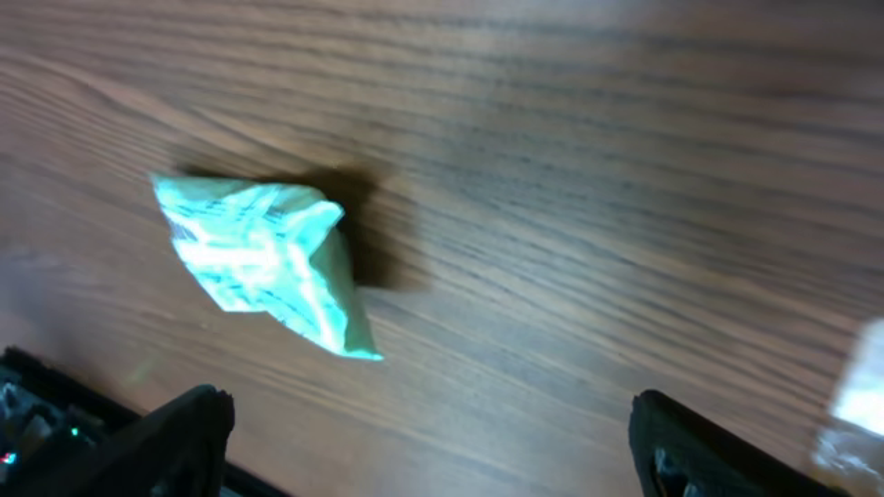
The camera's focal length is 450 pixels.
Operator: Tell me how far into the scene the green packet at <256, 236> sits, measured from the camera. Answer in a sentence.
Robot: Along the camera's viewing axis, the green packet at <256, 236> is 17.8 cm out.
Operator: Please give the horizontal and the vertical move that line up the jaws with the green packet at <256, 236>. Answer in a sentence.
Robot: In the plane at right angles to the fingers, the tool must move to align with the green packet at <256, 236> by 7.3 cm left and 0.1 cm up.
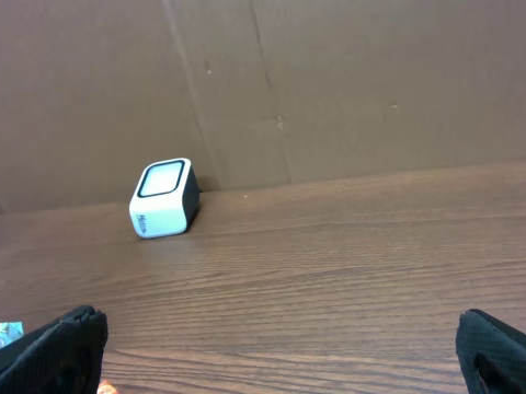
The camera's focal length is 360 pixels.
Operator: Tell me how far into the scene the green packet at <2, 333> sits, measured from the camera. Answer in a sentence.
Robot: Along the camera's viewing axis, the green packet at <2, 333> is 37.1 cm out.
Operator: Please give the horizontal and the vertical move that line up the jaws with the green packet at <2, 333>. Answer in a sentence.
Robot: In the plane at right angles to the fingers, the tool must move to align with the green packet at <2, 333> by 30.3 cm left and 21.5 cm down.
